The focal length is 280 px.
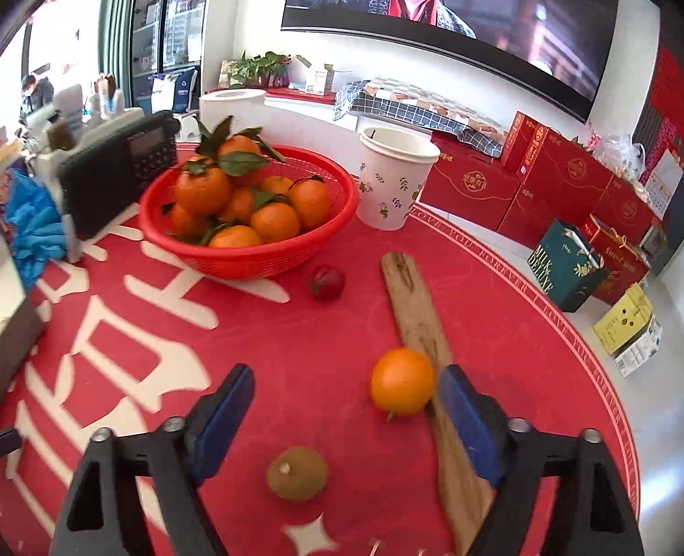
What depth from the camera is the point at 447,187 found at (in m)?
1.122

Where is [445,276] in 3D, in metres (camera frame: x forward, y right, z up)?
(0.231, 0.089, 0.002)

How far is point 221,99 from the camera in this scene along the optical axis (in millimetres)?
227

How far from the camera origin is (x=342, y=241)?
9.47 inches

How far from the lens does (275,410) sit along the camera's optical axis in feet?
0.442

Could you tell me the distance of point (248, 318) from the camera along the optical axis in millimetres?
173

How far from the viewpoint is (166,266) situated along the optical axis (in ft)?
0.629

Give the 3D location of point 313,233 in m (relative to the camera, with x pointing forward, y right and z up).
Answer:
(0.159, -0.016, 0.025)

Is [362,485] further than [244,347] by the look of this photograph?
No

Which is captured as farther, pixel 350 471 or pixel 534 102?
pixel 534 102

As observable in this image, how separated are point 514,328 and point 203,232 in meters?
0.259

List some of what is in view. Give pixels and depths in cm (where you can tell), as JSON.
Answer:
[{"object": "greenish-brown round fruit", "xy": [296, 473], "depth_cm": 9.0}, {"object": "small round orange kumquat", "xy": [402, 382], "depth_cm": 12.8}, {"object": "long flat wooden stick", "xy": [416, 317], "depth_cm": 18.3}, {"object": "red plastic mesh basket", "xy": [252, 257]}]

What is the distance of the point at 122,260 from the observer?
18.8 centimetres

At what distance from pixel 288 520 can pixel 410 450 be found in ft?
0.245

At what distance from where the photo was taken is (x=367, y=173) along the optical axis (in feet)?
0.761

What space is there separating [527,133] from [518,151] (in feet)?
0.342

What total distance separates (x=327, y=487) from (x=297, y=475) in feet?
0.108
